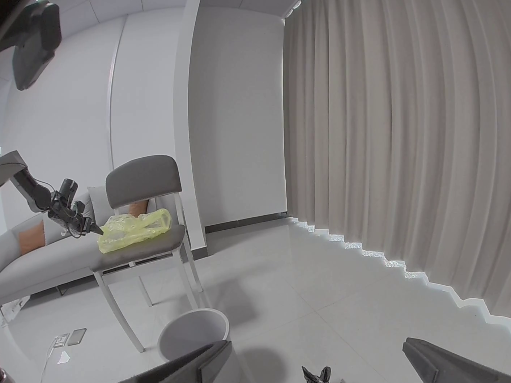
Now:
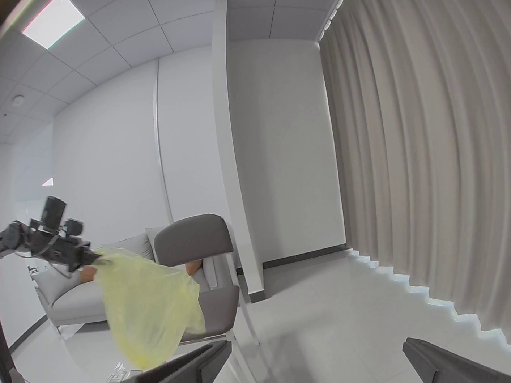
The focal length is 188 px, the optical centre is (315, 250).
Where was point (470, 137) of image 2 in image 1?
[398, 111]
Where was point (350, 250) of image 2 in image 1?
[290, 218]
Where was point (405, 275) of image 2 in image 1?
[340, 235]
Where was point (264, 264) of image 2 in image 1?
[207, 228]
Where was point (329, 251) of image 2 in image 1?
[270, 218]
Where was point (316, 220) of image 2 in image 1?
[260, 187]
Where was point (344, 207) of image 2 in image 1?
[287, 176]
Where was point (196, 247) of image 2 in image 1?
[146, 186]
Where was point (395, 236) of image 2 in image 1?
[331, 199]
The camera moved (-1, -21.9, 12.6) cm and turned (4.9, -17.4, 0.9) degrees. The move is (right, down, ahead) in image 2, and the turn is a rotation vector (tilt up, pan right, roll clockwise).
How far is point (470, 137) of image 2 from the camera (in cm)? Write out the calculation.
Match in image 1: (398, 111)
Lens distortion: too large to triangulate
Depth by eye ≈ 66.5 cm
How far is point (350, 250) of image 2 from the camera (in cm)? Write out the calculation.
Match in image 1: (290, 218)
Lens distortion: small
Corrected for the turn = (290, 218) rotated by (-4.9, 17.4, -0.9) degrees = (347, 234)
Parallax in y = 234 - 250 = -16 px
Pixels from centre = 234 - 250 = -16 px
Depth = (focal length × move down - pixels from centre × move ahead) / parallax = (188 × (-21.9) - (-16) × 12.6) / (-16) = (-4117.2 - (-201.6)) / (-16) = -3915.6 / (-16) = 244.7 cm
